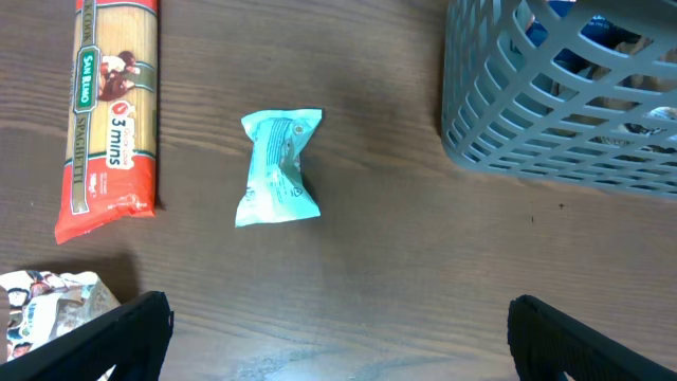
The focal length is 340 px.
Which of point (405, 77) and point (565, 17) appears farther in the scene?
point (405, 77)

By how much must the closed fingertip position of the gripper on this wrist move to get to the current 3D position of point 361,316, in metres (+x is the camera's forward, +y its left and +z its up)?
(0.239, -0.021, -0.089)

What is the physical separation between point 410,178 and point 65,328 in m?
0.340

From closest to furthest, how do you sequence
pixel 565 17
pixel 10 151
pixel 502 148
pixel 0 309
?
pixel 565 17
pixel 502 148
pixel 0 309
pixel 10 151

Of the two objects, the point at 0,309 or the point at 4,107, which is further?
the point at 4,107

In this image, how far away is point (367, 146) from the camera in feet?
1.254

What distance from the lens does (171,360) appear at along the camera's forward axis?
31.5cm

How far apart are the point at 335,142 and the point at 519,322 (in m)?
0.310

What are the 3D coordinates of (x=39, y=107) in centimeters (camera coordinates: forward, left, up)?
(37.4, 33.2, 9.2)

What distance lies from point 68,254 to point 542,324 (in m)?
0.407

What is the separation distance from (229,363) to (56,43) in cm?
41.1

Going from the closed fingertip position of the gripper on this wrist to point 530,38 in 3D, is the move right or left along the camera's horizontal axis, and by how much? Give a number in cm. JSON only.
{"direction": "right", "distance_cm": 10.4}

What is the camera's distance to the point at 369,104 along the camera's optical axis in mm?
397

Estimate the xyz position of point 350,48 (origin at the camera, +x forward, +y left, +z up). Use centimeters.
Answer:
(41.7, -1.2, 17.3)

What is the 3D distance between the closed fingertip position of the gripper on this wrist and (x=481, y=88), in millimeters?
208

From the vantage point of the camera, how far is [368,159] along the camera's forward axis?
1.241 ft

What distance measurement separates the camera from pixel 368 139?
1.262 feet

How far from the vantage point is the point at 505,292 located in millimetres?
347

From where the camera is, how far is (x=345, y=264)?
1.137ft

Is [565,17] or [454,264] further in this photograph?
[454,264]

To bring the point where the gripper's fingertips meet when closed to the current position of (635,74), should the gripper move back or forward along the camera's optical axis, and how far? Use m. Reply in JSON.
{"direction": "forward", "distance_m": 0.074}

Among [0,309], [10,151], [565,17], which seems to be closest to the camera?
[565,17]

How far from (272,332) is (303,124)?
0.668 ft

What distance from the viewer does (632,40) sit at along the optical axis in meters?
0.153

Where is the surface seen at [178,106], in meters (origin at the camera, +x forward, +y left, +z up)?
(0.383, 0.182, 0.095)

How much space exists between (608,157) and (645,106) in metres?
0.087

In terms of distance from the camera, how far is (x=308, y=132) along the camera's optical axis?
0.346 meters
